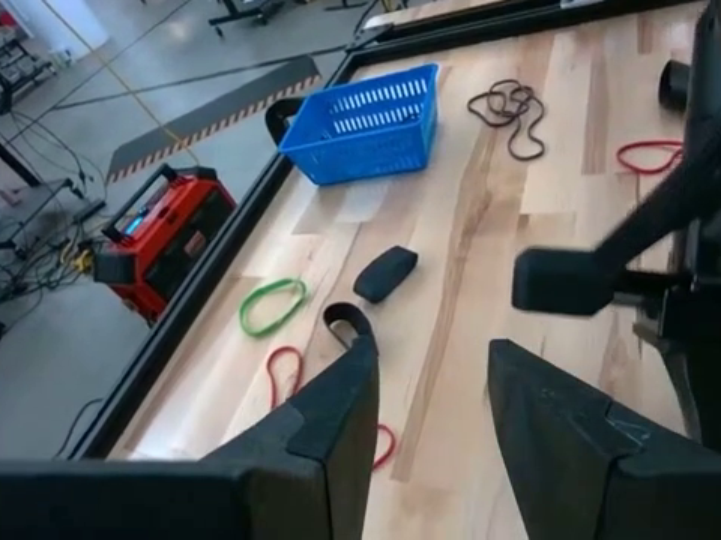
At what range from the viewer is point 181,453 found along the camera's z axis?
0.352 meters

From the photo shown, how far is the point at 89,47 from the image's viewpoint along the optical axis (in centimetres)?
473.9

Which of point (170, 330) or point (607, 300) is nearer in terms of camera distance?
point (607, 300)

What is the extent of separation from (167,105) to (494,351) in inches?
157.16

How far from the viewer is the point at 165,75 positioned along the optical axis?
409.3cm

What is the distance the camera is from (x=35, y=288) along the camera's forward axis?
2488mm

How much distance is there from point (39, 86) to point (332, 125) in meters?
5.837

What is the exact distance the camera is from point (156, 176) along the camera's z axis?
1.748 m

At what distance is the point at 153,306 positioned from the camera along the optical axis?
5.410ft

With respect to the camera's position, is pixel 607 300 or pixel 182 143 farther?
pixel 182 143

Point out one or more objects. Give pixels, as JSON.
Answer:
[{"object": "blue basket", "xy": [355, 128]}]

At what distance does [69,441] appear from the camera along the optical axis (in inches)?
65.61

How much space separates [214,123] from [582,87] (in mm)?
2944

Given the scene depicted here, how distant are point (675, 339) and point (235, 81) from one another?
12.147 ft

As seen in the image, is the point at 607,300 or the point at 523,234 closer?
the point at 607,300

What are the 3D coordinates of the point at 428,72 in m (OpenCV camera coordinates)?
(0.070, -0.202, 0.496)

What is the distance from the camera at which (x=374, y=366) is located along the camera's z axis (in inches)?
3.64

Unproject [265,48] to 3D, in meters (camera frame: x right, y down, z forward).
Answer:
(-0.715, -1.671, 3.722)
